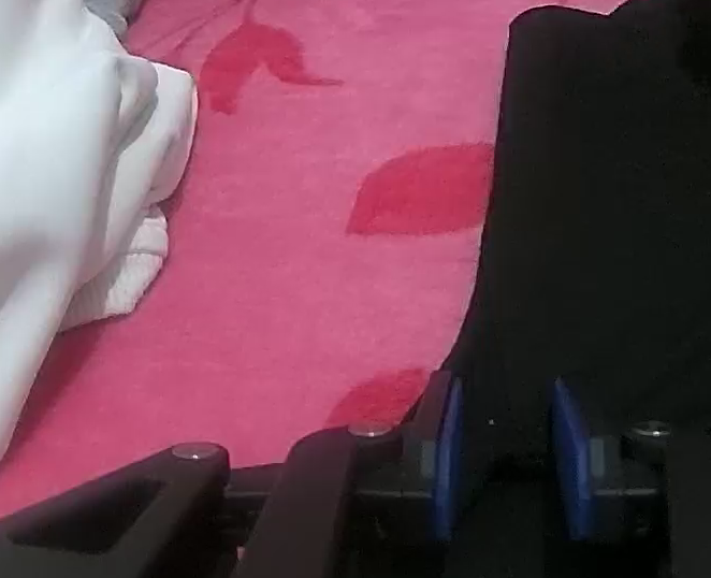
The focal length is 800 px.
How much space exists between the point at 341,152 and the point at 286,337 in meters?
0.08

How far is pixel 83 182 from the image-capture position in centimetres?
17.2

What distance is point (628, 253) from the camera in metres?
0.18

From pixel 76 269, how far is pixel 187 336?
0.03 metres

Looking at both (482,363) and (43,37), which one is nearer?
(482,363)

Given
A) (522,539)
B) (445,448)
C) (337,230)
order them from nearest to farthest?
(445,448), (522,539), (337,230)

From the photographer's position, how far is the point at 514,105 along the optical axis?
0.23 metres

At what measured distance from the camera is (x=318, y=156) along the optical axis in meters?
0.24

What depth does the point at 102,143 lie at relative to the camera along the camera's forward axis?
179mm

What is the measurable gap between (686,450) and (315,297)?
111 mm

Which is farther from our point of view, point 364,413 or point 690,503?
point 364,413

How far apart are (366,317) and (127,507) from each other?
0.10 metres

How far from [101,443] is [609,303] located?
11.2cm

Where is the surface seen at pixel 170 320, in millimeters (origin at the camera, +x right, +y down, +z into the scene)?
(-44, 8, 188)

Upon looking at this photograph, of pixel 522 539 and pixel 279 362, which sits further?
pixel 279 362

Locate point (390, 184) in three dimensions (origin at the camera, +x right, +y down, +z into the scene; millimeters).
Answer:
(10, -30, 226)

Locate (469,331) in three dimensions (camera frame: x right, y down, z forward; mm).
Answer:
(24, 9, 167)

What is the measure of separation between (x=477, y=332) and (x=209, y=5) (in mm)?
240

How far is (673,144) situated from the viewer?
20.7 centimetres

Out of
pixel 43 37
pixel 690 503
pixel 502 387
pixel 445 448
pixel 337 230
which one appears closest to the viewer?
pixel 690 503

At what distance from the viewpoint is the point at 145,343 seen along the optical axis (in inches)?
7.15

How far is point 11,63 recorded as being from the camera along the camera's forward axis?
0.23 metres

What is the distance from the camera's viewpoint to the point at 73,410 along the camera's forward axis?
166 millimetres
